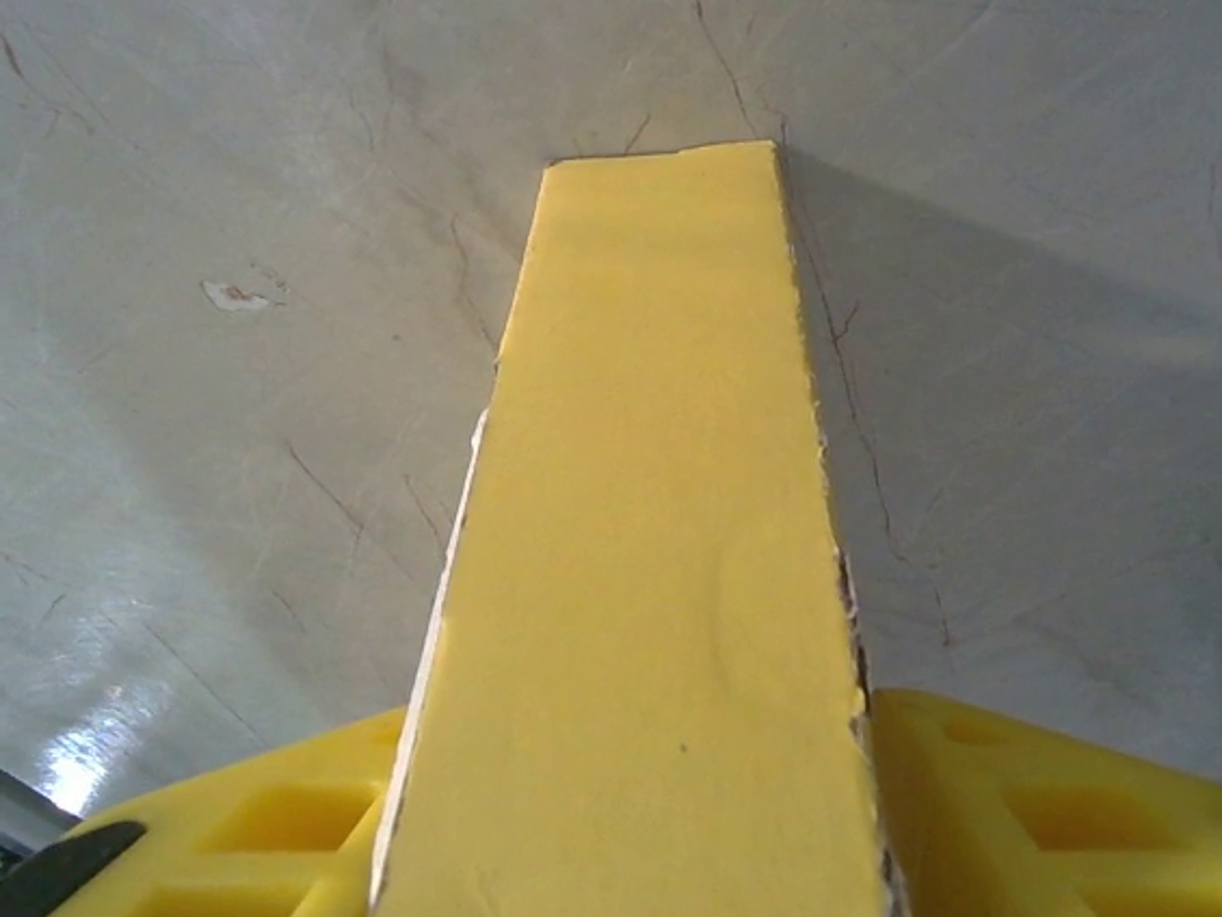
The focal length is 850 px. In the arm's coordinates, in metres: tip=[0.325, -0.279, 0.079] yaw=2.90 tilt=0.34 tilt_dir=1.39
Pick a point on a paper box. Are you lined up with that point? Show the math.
Paper box: pixel (652, 541)
Going straight down, the gripper lands at: (674, 361)
Error right in the image ≈ -0.003 m
Error up in the image ≈ 0.033 m (as if seen from straight overhead; perspective puts the point's pixel below the landing spot)
Image right, in the arm's axes = (cos(yaw), sin(yaw)) = (cos(2.90), sin(2.90)) = (-0.971, 0.239)
Image up, in the arm's axes = (-sin(yaw), cos(yaw)) = (-0.239, -0.971)
Move = error right × image right + error up × image up = -0.003 × (-0.971, 0.239) + 0.033 × (-0.239, -0.971) = (-0.005, -0.033) m
New position = tip + move = (0.325, -0.279) + (-0.005, -0.033) = (0.320, -0.312) m
Distance to move = √((-0.005)² + (-0.033)²) = 0.033 m
Lined up (within 0.02 m)? 0.033 ≥ 0.02, so no
